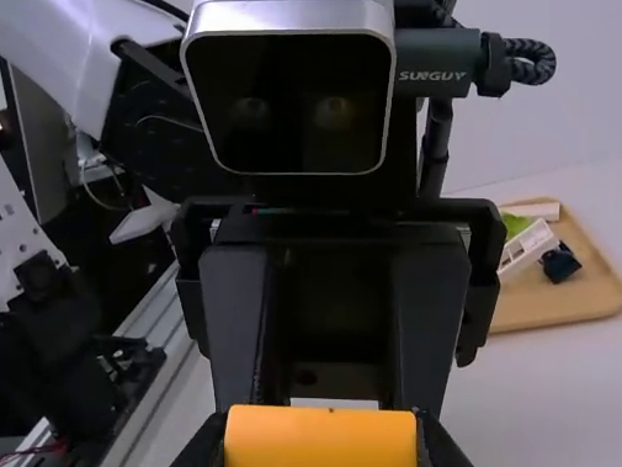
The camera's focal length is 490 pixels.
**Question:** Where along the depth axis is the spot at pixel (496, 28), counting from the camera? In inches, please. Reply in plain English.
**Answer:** The distance from the camera to the spot at pixel (496, 28) is 26.9in.

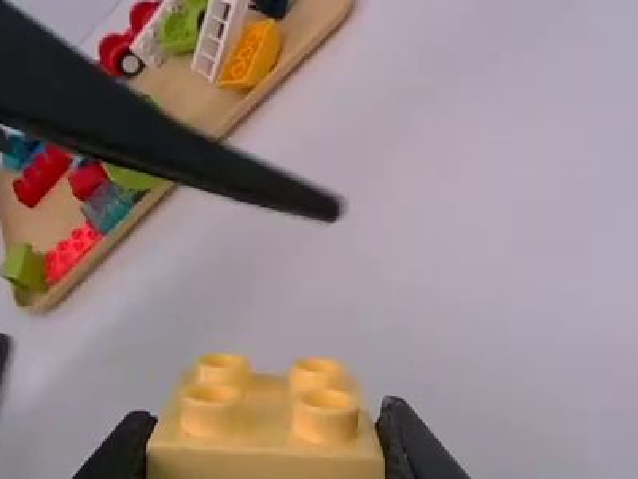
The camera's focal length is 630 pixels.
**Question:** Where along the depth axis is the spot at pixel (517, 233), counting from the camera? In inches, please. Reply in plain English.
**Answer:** The distance from the camera to the spot at pixel (517, 233) is 12.5in.

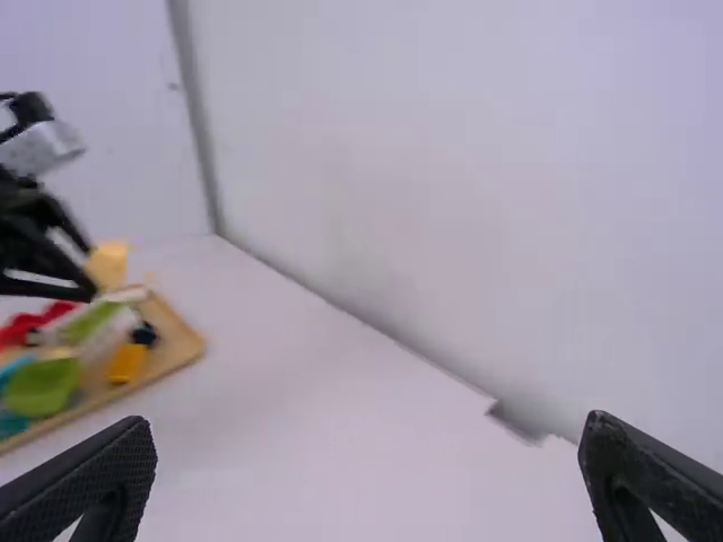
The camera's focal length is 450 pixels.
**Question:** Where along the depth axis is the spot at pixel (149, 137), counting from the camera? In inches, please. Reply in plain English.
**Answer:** The distance from the camera to the spot at pixel (149, 137) is 32.3in.

